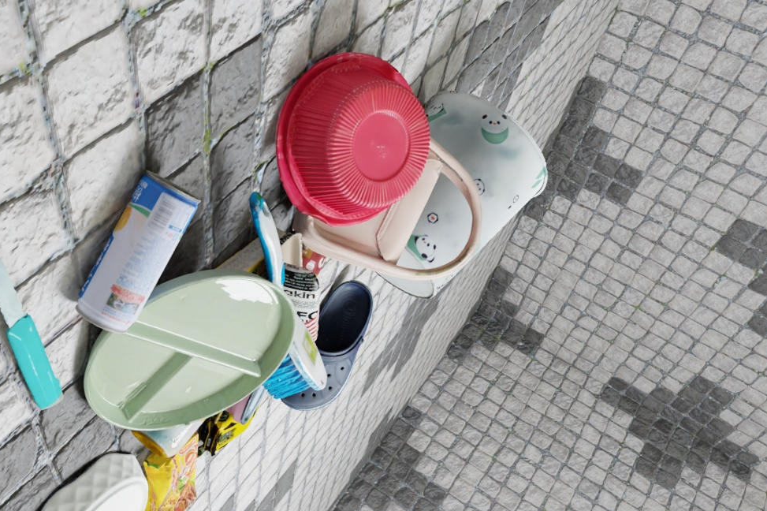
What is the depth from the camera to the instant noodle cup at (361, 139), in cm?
78.5
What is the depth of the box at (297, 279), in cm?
89.1
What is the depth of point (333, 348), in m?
1.198
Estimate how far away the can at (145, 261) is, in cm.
62.1
